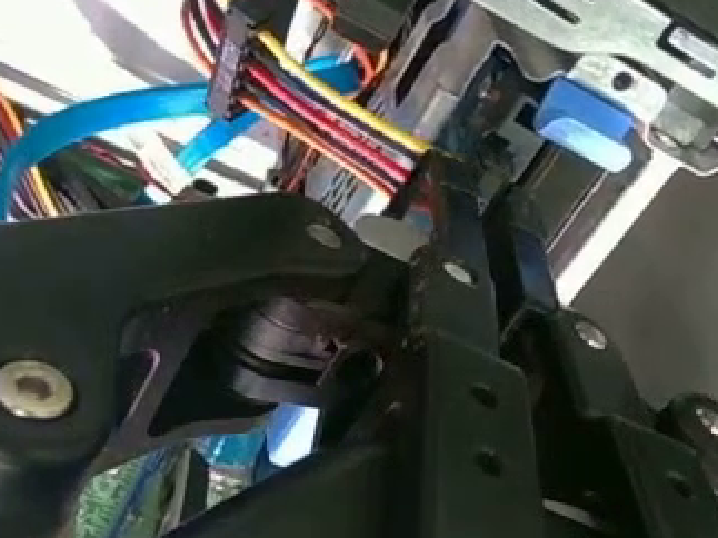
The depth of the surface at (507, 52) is 15.0 centimetres.
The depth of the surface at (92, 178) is 26.0 centimetres.
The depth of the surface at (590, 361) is 11.8 centimetres.
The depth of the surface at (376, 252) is 12.3 centimetres.
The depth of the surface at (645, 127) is 14.7 centimetres.
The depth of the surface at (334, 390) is 11.0 centimetres.
